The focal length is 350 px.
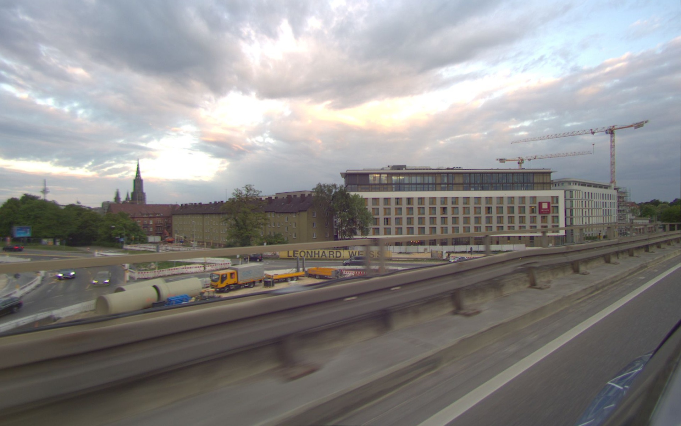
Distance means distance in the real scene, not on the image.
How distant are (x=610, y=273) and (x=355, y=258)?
191 feet

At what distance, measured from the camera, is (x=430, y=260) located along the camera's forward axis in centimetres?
7497

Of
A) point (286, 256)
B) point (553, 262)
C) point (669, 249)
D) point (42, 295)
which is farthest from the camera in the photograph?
point (286, 256)

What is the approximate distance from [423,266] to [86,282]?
53877 mm

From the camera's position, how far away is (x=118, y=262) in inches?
2563

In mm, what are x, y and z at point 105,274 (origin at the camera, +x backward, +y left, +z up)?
(-48763, 31923, -8728)

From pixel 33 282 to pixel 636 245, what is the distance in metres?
59.9

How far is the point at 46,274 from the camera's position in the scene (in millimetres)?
55893

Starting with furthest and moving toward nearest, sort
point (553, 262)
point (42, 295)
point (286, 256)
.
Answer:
1. point (286, 256)
2. point (42, 295)
3. point (553, 262)

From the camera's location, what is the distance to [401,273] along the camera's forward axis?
58.8m

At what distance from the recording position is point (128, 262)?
193 ft

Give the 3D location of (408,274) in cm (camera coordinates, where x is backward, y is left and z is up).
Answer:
(-5745, -1186, -1032)

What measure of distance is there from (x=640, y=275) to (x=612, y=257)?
107cm

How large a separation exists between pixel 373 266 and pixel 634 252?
162 ft

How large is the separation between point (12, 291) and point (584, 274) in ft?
173

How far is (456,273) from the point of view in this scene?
57.8 metres

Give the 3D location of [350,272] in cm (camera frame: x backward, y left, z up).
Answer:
(-5390, -223, -936)

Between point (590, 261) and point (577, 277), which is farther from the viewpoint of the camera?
point (590, 261)

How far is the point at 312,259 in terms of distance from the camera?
246ft

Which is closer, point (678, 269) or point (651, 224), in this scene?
point (678, 269)

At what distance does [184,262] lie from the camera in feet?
213

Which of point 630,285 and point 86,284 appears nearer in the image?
point 630,285

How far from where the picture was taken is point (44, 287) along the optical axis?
153 feet
